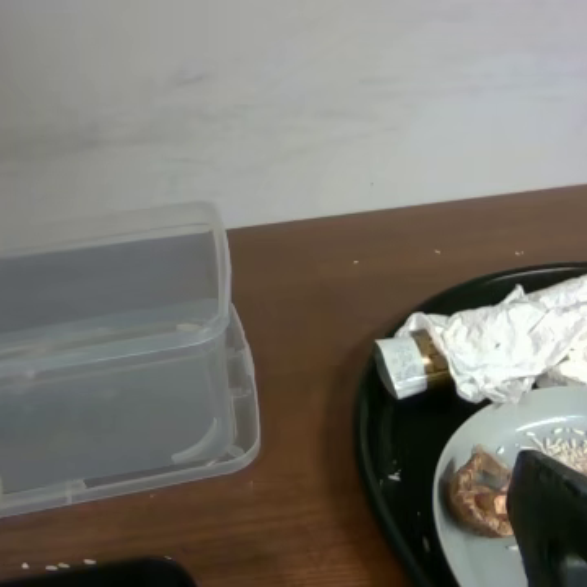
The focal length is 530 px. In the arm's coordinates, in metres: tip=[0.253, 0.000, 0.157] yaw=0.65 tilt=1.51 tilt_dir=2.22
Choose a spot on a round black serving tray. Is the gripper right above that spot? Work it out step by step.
Round black serving tray: at (405, 429)
Spot straight below the gripper: below the image
Error right in the image ~ 0.074 m
Error up in the image ~ 0.174 m
Image right, in the arm's axes = (cos(yaw), sin(yaw)) = (cos(0.65), sin(0.65)) = (0.796, 0.605)
Image up, in the arm's axes = (-sin(yaw), cos(yaw)) = (-0.605, 0.796)
Move = error right * image right + error up * image up = 0.074 * (0.796, 0.605) + 0.174 * (-0.605, 0.796) = (-0.046, 0.183) m
New position = tip + move = (0.253, 0.000) + (-0.046, 0.183) = (0.207, 0.183) m
Distance to move = sqrt((-0.046)**2 + 0.183**2) = 0.189 m
Lined up (within 0.02 m)? 0.189 >= 0.02, so no
